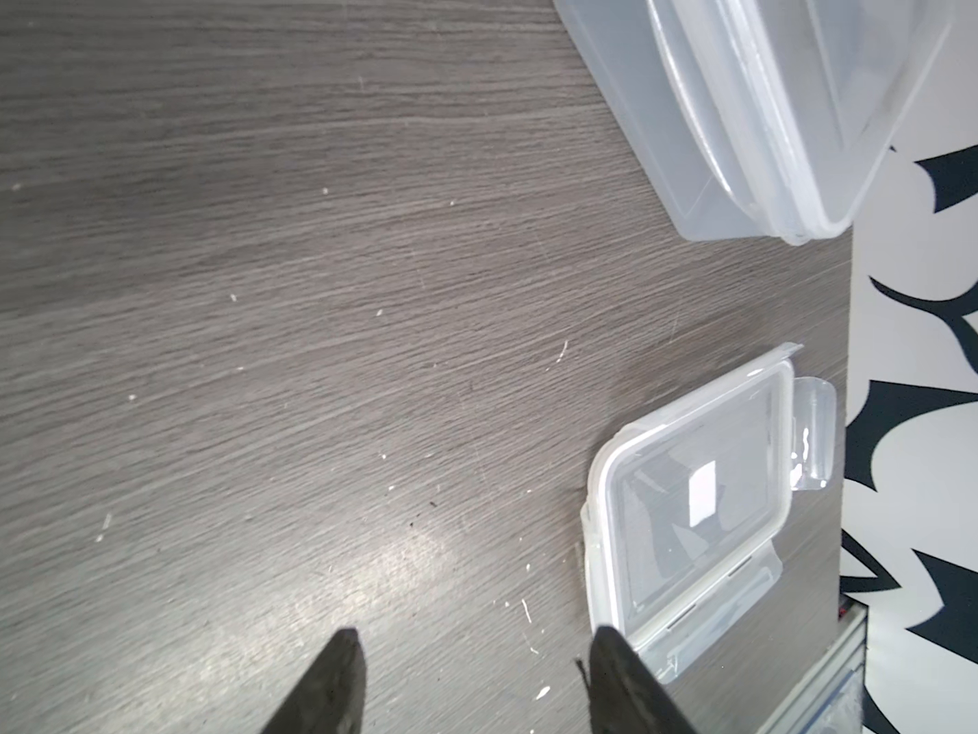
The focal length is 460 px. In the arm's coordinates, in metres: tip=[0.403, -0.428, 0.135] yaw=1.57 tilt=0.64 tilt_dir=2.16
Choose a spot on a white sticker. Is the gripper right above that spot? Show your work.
White sticker: at (696, 490)
Where the gripper would land: (324, 495)
Offset right in the picture ~ 0.254 m
Offset up in the picture ~ -0.042 m
Picture right, in the arm's axes = (cos(yaw), sin(yaw)) = (cos(1.57), sin(1.57)) = (0.001, 1.000)
Picture up, in the arm's axes = (-sin(yaw), cos(yaw)) = (-1.000, 0.001)
Move = offset right * picture right + offset up * picture up = 0.254 * (0.001, 1.000) + (-0.042) * (-1.000, 0.001) = (0.042, 0.254) m
Target = tip + move = (0.403, -0.428) + (0.042, 0.254) = (0.445, -0.174) m
Distance to move = sqrt(0.042**2 + 0.254**2) = 0.257 m
Lined up (within 0.02 m)? 0.257 >= 0.02, so no
